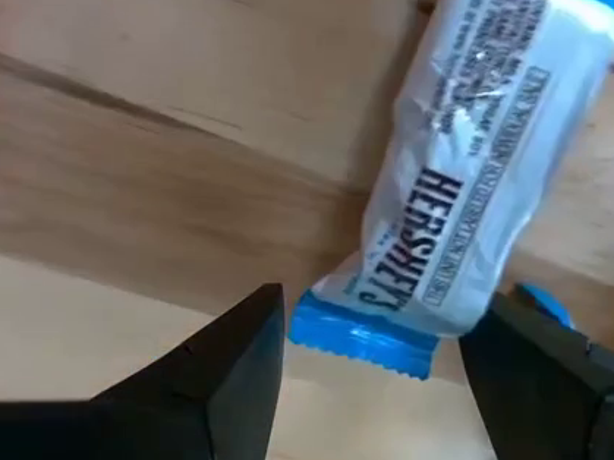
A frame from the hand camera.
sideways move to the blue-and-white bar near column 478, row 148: right by 1.3 centimeters
